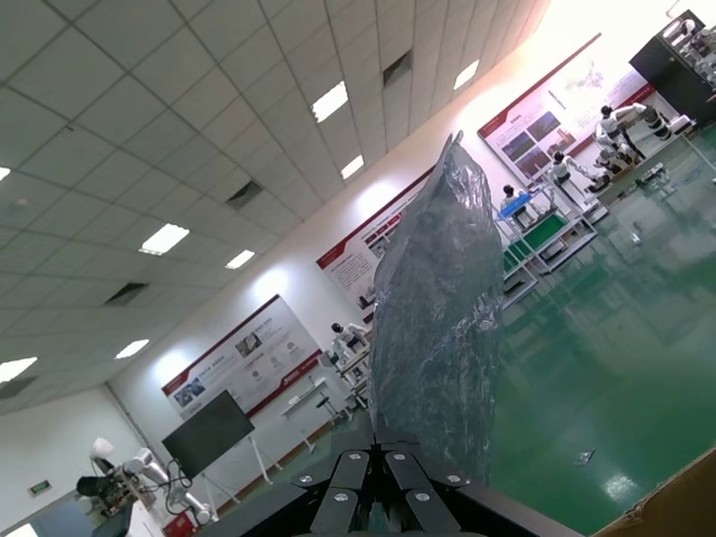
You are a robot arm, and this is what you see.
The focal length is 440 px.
1. How long would a straight line from the spot at pixel (265, 267) to the spot at pixel (90, 379) be?
(a) 2.20 m
(b) 3.86 m
(c) 6.77 m
b
2. How far is the spot at pixel (147, 189) to the spot at pixel (295, 284)?
(a) 5.89 m
(b) 4.04 m
b
3. distance from the spot at pixel (319, 199) to the spot at pixel (653, 440)?
(a) 2.15 m
(b) 6.83 m
(c) 4.64 m
(d) 3.16 m
b
